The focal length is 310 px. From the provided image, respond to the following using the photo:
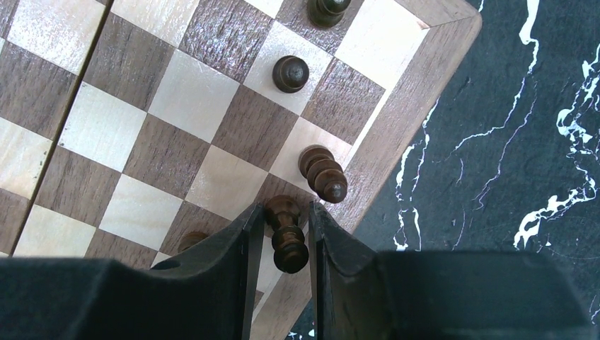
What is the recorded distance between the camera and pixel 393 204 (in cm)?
18.9

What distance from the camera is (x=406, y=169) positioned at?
0.602ft

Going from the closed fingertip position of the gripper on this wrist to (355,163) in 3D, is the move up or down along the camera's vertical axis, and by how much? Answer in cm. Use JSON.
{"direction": "up", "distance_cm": 2.2}

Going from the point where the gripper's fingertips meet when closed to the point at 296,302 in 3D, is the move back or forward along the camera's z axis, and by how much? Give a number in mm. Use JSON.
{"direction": "forward", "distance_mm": 21}

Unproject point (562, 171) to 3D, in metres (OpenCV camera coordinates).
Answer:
(0.171, -0.001, 0.197)

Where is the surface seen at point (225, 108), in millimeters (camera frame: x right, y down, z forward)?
(-34, -29, 137)

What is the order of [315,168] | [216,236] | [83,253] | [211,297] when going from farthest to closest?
1. [83,253]
2. [315,168]
3. [216,236]
4. [211,297]

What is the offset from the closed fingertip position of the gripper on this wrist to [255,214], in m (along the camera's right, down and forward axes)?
(-0.012, 0.000, -0.018)

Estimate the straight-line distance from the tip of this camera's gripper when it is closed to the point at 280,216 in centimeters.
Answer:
0.9

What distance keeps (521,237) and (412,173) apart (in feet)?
0.319

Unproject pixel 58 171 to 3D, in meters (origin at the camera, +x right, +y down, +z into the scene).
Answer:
(-0.108, -0.001, 0.135)

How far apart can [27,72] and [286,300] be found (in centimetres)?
15.8

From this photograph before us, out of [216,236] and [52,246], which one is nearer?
[216,236]

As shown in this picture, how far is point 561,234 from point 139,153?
0.885ft

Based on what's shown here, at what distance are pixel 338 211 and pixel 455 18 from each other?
0.106 m

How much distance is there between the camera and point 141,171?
0.459 ft

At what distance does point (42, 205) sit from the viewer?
0.138 metres

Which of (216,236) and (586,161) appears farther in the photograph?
(586,161)

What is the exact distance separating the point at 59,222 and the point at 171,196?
53 mm

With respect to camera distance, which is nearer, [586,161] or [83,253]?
[83,253]

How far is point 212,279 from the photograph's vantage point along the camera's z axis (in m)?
0.071

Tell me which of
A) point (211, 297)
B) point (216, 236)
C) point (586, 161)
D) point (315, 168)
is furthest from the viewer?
point (586, 161)

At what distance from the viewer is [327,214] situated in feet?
0.412

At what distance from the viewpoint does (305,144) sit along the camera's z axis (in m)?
0.146

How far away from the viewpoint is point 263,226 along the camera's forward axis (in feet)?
0.494

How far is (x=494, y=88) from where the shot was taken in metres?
0.176

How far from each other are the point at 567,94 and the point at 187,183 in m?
0.224
